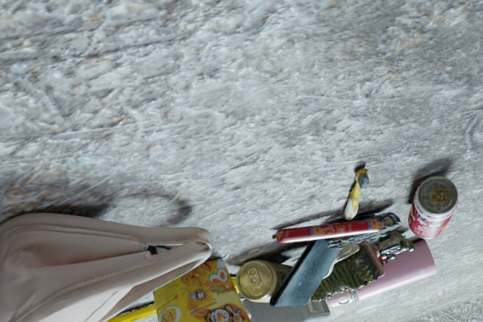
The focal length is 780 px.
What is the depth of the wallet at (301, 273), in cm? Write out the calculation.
Edge pixels: (328, 240), (282, 306)
Real size across the line of sight ≈ 11.3 cm
Size in the image = √((328 - 282)² + (306 - 240)²) = 80 px
Distance from the camera = focal length · real size / size in the image = 780 · 11.3 / 80 = 110.2 cm
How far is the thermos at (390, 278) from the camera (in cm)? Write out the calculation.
Edge pixels: (326, 300), (434, 259)
Real size across the line of sight ≈ 19.9 cm
Size in the image = √((434 - 326)² + (300 - 259)²) = 116 px
Distance from the camera = focal length · real size / size in the image = 780 · 19.9 / 116 = 133.8 cm
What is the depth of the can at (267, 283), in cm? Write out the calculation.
Edge pixels: (236, 273), (289, 273)
Real size across the line of sight ≈ 7.4 cm
Size in the image = 289 - 236 = 53 px
Distance from the camera = focal length · real size / size in the image = 780 · 7.4 / 53 = 108.9 cm
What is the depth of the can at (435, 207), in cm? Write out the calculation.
Edge pixels: (443, 176), (421, 238)
Real size across the line of sight ≈ 8.4 cm
Size in the image = √((443 - 421)² + (238 - 176)²) = 66 px
Distance from the camera = focal length · real size / size in the image = 780 · 8.4 / 66 = 99.3 cm
